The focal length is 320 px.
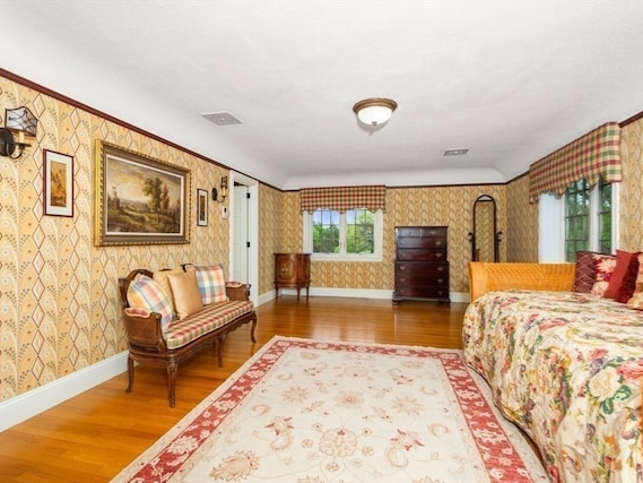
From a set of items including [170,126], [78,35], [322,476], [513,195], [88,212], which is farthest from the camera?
[513,195]

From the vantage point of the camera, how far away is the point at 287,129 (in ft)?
12.4

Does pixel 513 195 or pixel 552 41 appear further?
pixel 513 195

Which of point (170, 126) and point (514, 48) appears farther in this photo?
point (170, 126)

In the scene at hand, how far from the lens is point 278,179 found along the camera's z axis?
6292mm

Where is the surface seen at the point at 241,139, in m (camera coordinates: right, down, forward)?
(-1.03, -1.31, 4.13)

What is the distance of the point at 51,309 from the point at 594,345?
326cm

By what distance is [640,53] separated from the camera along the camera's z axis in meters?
2.16

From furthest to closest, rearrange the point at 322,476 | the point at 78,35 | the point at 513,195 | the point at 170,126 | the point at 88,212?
the point at 513,195, the point at 170,126, the point at 88,212, the point at 78,35, the point at 322,476

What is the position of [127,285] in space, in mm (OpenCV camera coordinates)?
(-1605, 363, 2640)

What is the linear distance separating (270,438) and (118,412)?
113cm

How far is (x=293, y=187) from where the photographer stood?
6.74 meters

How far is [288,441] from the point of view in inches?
72.8

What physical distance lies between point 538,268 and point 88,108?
4.26 m

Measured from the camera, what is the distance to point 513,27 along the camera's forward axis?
6.32 ft

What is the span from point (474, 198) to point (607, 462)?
546cm

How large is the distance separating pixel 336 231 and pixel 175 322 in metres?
4.43

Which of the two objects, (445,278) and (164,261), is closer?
(164,261)

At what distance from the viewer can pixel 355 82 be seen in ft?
8.56

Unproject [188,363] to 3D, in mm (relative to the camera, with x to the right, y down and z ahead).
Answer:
(-1277, 1168, 3066)

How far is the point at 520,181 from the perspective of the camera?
5236 mm

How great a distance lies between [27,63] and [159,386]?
2.44 m

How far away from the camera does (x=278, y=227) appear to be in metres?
6.73
